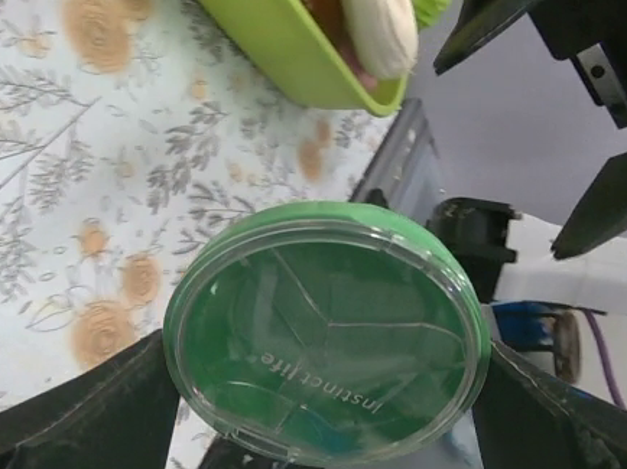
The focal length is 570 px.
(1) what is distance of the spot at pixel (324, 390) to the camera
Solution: 12.7 centimetres
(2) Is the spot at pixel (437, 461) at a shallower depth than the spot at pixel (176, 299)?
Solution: no
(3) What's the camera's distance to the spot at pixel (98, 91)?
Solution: 32.4 centimetres
